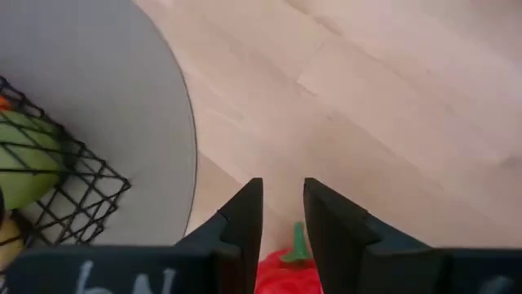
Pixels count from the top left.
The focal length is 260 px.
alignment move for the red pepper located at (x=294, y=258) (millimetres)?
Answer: 16 millimeters right, 95 millimeters down
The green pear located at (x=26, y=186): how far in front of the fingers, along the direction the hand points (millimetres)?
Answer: 83 millimeters
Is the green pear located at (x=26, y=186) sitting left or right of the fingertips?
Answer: left
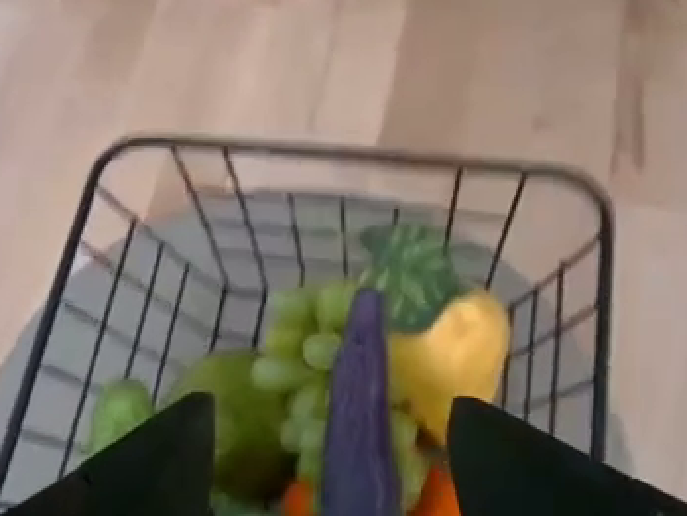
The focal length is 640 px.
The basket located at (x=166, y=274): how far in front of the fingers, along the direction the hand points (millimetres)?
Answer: 321 millimeters
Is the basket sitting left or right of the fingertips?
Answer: left
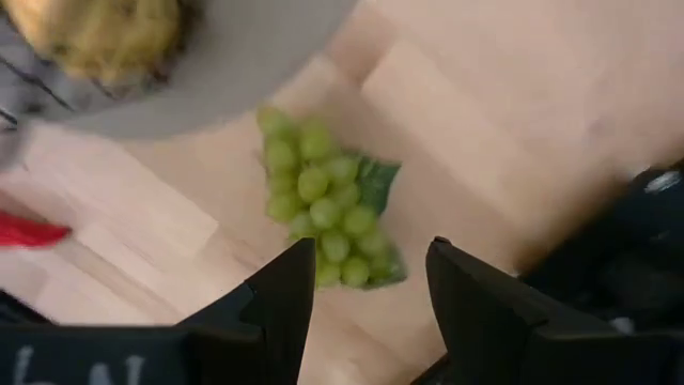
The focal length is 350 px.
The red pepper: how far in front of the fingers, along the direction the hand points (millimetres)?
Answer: 144 millimeters
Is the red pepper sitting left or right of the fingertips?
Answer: left
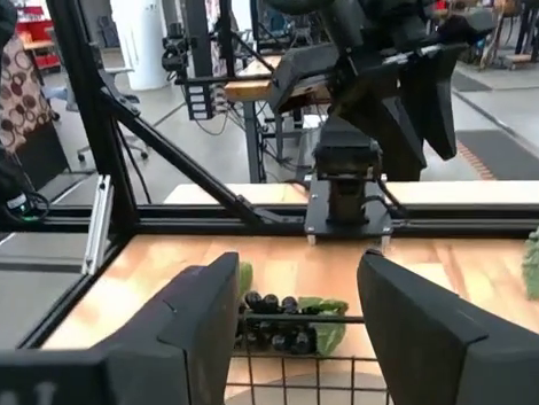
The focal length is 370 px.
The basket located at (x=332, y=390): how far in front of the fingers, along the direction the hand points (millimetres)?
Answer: 164 millimeters
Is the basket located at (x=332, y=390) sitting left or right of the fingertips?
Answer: right
